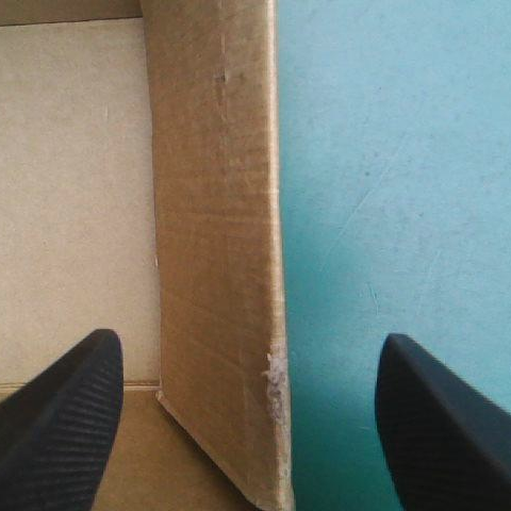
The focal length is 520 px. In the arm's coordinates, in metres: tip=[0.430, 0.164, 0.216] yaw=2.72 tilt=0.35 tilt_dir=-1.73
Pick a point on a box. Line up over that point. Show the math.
Box: at (54, 228)
Going straight down, the gripper lands at: (256, 344)
Gap right in the picture: about -0.105 m
Gap up in the picture: about 0.029 m
Picture right, in the arm's axes = (cos(yaw), sin(yaw)) = (cos(2.72), sin(2.72)) = (-0.912, 0.409)
Picture up, in the arm's axes = (-sin(yaw), cos(yaw)) = (-0.409, -0.912)
Move = gap right * picture right + gap up * picture up = -0.105 * (-0.912, 0.409) + 0.029 * (-0.409, -0.912) = (0.084, -0.069) m
Goal = tip + move = (0.430, 0.164) + (0.084, -0.069) = (0.514, 0.095) m
Distance to move = sqrt(0.084^2 + (-0.069)^2) = 0.109 m
Lined up before moving (within 0.02 m)? 0.109 >= 0.02, so no
